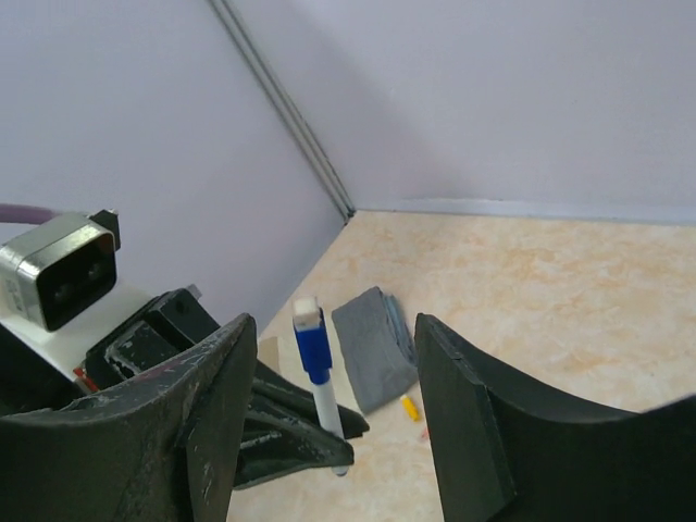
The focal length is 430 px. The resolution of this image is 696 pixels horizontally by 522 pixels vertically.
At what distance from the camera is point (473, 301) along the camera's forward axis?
66.5 centimetres

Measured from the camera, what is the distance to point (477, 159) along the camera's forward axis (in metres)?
0.750

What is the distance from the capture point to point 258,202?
2.959 feet

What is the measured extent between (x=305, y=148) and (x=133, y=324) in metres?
0.803

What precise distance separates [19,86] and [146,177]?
20.8 cm

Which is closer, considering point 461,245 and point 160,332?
point 160,332

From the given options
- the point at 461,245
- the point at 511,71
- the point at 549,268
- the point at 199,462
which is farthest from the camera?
the point at 461,245

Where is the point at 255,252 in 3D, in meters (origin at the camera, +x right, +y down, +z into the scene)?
(-0.198, -0.025, 0.911)

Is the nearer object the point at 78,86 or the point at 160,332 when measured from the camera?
the point at 160,332

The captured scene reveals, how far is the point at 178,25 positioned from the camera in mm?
746

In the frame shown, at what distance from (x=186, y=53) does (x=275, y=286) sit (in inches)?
19.26

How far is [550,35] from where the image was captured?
0.535 m

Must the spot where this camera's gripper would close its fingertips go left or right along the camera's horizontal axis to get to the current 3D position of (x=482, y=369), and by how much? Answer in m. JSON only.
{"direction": "right", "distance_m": 0.033}

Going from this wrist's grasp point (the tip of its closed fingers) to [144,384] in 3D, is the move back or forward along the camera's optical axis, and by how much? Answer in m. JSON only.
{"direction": "back", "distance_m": 0.064}

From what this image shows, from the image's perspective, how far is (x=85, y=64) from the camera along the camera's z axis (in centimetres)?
65.6

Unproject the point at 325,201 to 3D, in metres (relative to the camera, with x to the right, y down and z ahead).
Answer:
(-0.054, -0.152, 1.035)

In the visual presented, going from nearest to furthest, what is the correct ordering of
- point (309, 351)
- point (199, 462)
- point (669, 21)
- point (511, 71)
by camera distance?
point (199, 462), point (309, 351), point (669, 21), point (511, 71)

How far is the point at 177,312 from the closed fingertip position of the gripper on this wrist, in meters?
0.109

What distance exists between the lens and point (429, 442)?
540mm

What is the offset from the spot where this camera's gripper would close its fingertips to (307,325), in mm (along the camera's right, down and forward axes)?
(-12, 3, 14)

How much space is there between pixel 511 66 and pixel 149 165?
604 millimetres

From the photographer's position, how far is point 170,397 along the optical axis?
77mm

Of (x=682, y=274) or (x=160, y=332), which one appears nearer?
(x=160, y=332)

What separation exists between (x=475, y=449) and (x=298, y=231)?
0.920 metres

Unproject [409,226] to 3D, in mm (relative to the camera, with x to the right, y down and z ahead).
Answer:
(127, -78, 883)

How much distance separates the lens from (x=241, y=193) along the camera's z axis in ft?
2.863

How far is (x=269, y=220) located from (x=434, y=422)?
84.4 cm
